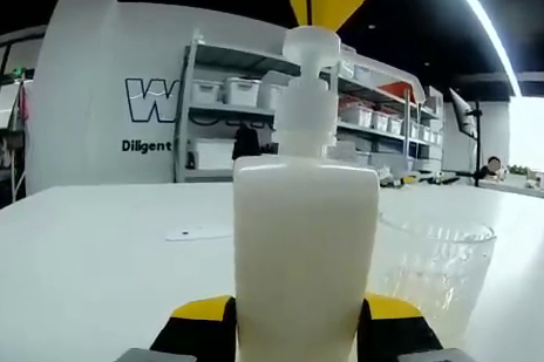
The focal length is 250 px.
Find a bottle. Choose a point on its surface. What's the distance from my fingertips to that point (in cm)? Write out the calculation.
Where the fingertips would meet: pixel (289, 285), depth ≈ 12.4 cm
Bottle: pixel (305, 206), depth ≈ 8.7 cm
Forward = object depth - fingertip depth = 8.7 - 12.4 = -3.7 cm
Right of the fingertips ≈ 0.7 cm
Down from the fingertips ≈ -4.5 cm
Distance = √(forward² + right² + down²) = √((-3.7)² + 0.7² + (-4.5)²) = 5.9 cm
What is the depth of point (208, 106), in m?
1.91
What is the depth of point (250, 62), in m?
2.23
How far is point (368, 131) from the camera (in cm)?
294.5
